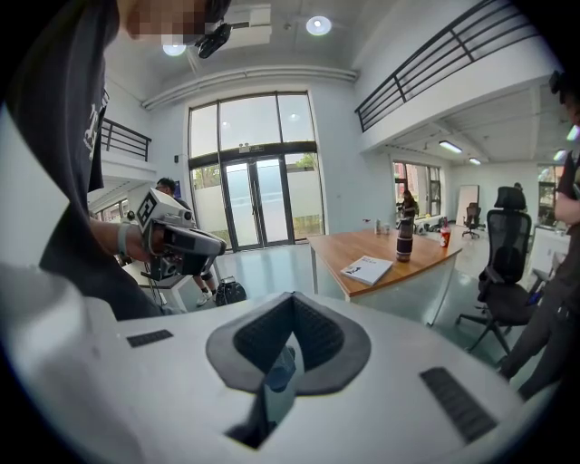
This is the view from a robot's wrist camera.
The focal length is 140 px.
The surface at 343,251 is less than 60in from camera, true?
Yes

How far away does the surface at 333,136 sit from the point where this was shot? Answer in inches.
126.6in

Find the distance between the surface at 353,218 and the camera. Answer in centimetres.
362.2cm

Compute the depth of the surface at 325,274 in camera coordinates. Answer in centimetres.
211.1cm

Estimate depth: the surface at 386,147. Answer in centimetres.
331.9cm

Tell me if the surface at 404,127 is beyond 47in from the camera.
Yes

